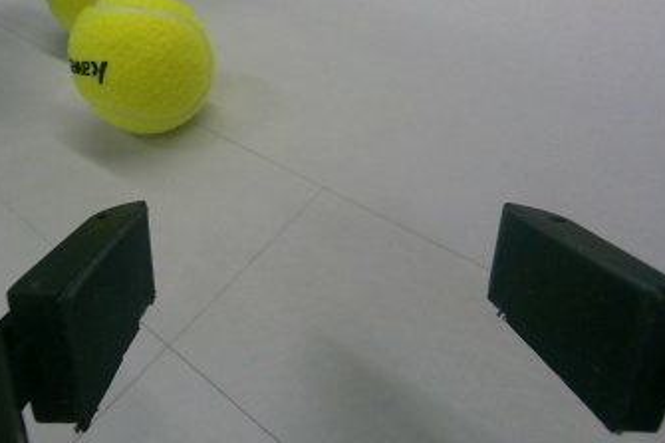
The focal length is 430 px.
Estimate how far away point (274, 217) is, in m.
0.184
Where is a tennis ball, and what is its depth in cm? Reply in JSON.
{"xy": [139, 46], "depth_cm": 18.0}
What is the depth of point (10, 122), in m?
0.238
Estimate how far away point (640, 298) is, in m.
0.064
